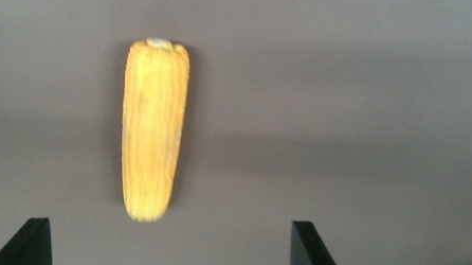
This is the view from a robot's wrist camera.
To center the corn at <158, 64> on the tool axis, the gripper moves 0.02 m to the left and 0.05 m up.
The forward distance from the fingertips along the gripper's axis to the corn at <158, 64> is 0.16 m.
